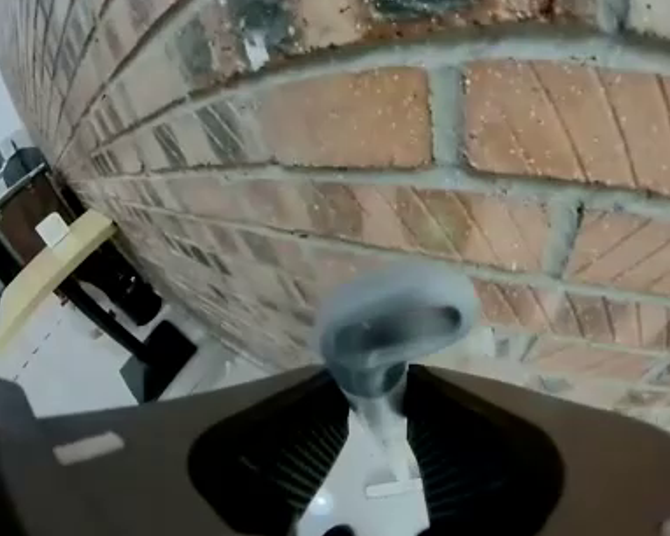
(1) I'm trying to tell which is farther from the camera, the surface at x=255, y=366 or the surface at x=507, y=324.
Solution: the surface at x=255, y=366
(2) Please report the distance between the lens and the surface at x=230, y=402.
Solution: 2.9 in
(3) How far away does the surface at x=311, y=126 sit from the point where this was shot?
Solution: 5.3 in
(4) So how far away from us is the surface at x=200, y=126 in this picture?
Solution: 7.3 in
